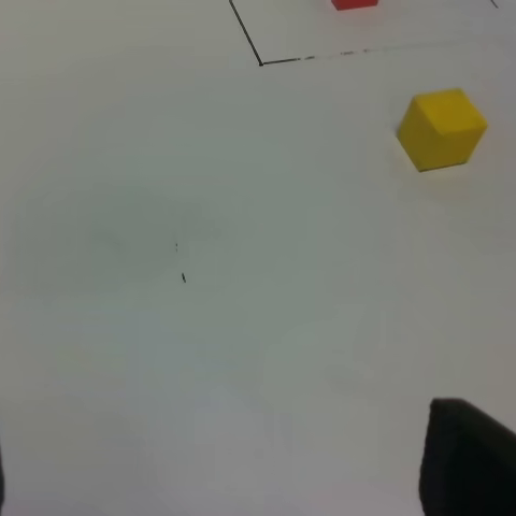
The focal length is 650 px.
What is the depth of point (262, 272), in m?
0.414
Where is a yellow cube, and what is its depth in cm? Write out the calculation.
Position in the image: (442, 129)
Edge pixels: (398, 137), (485, 120)
Apparent size = sqrt((485 - 398)^2 + (137 - 120)^2) = 89 px
True size ≈ 6.0 cm
Distance from the camera = focal length * true size / apparent size = 650 * 6.0 / 89 = 43.8 cm
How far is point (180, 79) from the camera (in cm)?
51.5
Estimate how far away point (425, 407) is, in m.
0.368
